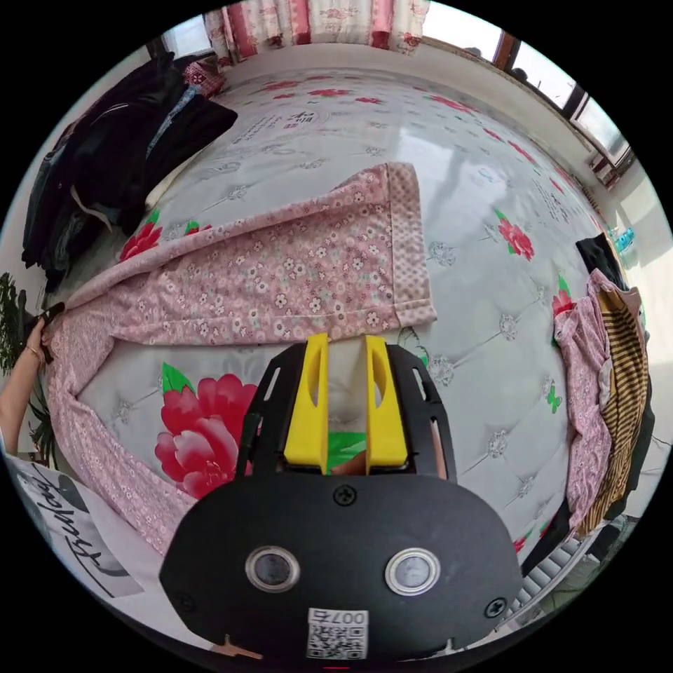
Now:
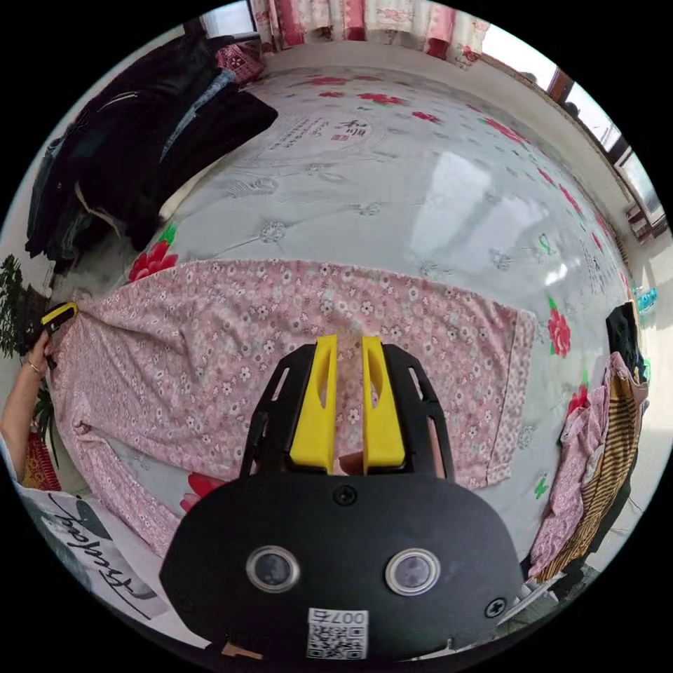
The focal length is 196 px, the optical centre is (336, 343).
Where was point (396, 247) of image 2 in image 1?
[335, 183]
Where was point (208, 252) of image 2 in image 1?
[188, 217]
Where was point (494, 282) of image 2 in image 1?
[430, 196]
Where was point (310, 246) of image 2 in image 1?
[266, 194]
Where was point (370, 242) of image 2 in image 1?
[314, 183]
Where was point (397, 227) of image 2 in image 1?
[336, 171]
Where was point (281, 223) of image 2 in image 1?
[244, 186]
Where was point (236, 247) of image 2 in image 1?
[209, 208]
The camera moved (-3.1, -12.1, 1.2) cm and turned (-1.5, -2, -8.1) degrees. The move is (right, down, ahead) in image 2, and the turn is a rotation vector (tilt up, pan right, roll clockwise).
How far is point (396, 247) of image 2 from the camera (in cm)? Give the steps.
Same point in image 1: (335, 183)
Lens distortion: too large to triangulate
Estimated depth ≈ 21.0 cm
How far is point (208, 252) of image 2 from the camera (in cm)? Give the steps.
Same point in image 1: (188, 217)
Lens distortion: too large to triangulate
Estimated depth ≈ 21.9 cm
